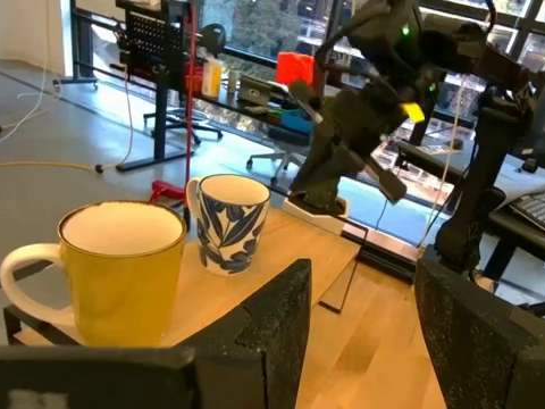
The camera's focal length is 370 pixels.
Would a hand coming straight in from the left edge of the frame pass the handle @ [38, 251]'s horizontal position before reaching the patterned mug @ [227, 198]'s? yes
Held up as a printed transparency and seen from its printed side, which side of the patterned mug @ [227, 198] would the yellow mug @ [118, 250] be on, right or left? left
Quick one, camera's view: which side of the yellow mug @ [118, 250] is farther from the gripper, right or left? left
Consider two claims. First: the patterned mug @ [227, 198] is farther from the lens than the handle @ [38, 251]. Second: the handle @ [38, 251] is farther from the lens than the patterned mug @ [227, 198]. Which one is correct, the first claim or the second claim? the first claim
